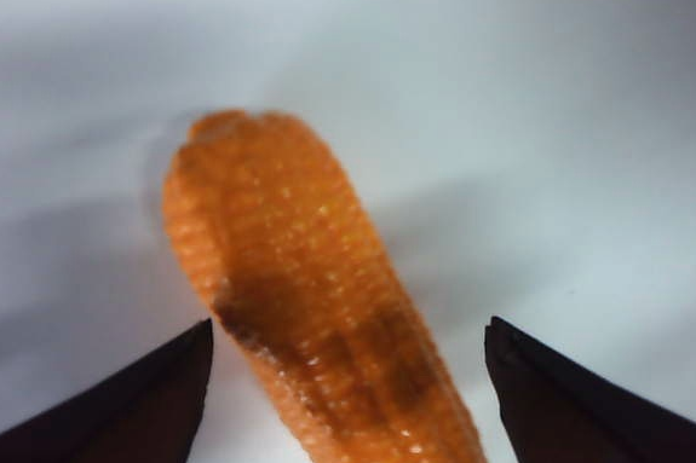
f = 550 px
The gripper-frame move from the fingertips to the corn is 8 mm left, 3 mm up and 1 mm forward.
